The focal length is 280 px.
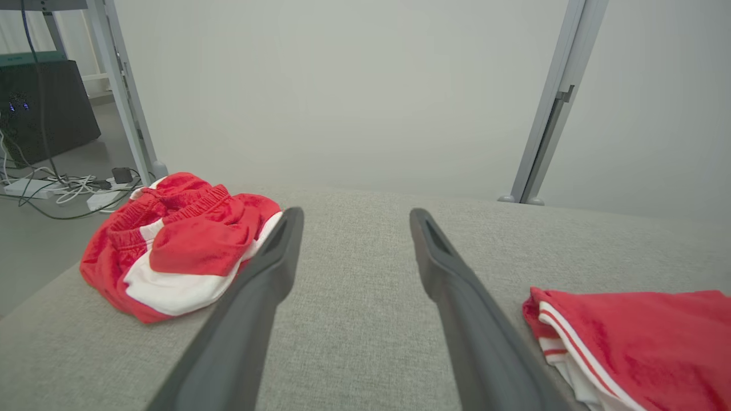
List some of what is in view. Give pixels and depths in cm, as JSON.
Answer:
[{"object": "crumpled garment", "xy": [177, 239], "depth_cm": 22.0}]

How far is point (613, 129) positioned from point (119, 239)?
84.8 centimetres

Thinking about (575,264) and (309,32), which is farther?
(309,32)

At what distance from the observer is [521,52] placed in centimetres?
54.8

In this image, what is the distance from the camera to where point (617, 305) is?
0.192 metres

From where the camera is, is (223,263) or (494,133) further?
(494,133)

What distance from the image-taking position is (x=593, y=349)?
170mm

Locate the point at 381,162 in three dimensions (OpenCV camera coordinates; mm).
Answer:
(36, -88, 704)

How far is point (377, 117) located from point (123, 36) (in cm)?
65.1

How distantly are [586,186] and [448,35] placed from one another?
476 mm

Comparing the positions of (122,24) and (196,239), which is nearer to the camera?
(196,239)

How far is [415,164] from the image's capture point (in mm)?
693

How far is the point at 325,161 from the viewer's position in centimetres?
72.7

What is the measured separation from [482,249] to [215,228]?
256 mm

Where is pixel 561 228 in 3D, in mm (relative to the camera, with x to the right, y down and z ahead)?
(237, 38, 340)

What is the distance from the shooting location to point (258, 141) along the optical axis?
2.396 ft

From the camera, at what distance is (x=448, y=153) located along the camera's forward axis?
26.28 inches

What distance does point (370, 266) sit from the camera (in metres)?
0.266
